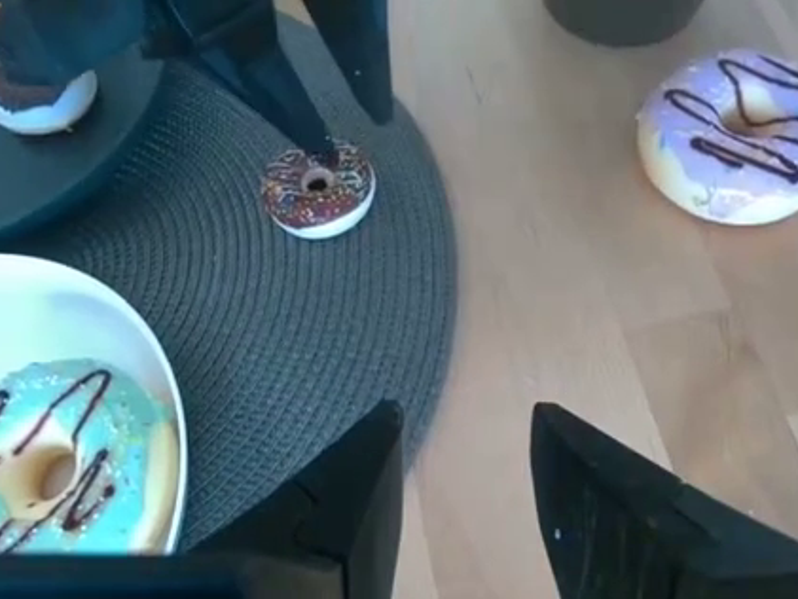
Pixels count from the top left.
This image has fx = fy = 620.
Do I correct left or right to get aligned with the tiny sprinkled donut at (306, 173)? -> Left
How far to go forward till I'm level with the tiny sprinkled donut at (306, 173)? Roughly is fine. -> 19 cm
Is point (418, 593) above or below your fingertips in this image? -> Below
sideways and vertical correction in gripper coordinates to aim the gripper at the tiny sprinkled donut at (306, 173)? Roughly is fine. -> 6 cm left and 3 cm up
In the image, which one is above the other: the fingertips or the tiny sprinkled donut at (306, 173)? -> The tiny sprinkled donut at (306, 173)
